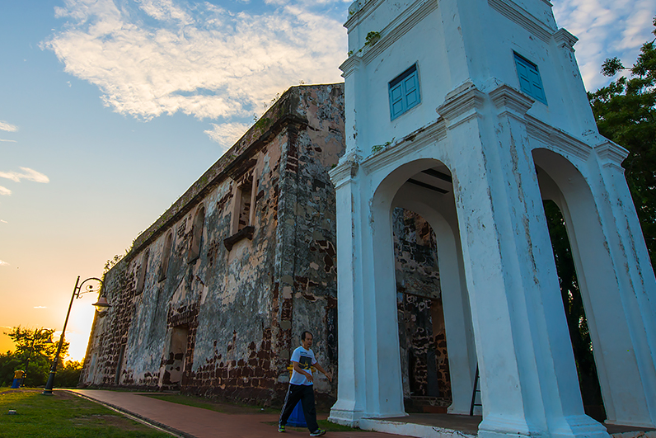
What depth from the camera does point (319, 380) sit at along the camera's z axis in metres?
9.05

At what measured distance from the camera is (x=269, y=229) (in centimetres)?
1035

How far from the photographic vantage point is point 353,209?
309 inches

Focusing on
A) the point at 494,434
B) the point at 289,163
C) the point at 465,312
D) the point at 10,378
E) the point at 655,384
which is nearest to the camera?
the point at 494,434

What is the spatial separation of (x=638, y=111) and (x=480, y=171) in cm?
845

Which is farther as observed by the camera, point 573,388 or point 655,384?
point 655,384

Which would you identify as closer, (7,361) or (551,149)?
(551,149)

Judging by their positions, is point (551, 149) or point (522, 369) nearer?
point (522, 369)

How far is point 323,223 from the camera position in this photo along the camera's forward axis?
10403 millimetres

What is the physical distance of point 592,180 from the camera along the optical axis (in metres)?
7.52

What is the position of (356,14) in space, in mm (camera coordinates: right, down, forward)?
(614, -4522, 9361)

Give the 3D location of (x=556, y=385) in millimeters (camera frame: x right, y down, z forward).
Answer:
(2421, 1736, 5144)

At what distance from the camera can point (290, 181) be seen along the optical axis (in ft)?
33.5

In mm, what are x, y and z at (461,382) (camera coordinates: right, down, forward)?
(2273, 2766, 8235)

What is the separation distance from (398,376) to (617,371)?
10.1ft

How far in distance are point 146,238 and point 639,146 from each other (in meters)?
19.1

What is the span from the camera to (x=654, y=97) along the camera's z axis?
11.4m

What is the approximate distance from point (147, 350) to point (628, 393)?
48.1 ft

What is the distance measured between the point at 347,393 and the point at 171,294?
10330 millimetres

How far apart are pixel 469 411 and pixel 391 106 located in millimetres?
5371

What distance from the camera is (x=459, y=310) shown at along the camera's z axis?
28.0 feet

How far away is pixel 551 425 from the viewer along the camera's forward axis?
4985 millimetres

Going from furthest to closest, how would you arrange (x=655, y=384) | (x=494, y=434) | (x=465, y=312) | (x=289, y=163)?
1. (x=289, y=163)
2. (x=465, y=312)
3. (x=655, y=384)
4. (x=494, y=434)
